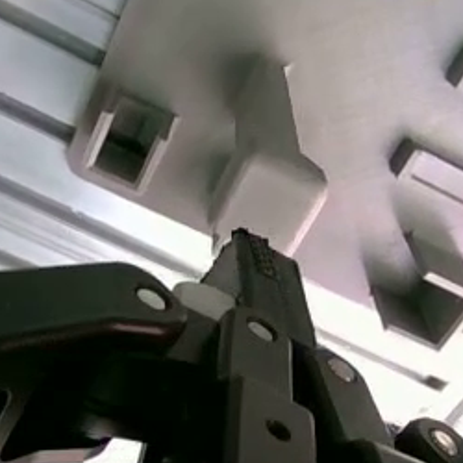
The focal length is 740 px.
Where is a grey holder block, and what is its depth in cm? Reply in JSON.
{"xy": [430, 312], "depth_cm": 37.3}
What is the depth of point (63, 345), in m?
0.10
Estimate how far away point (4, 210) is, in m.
0.38
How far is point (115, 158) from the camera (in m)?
0.33
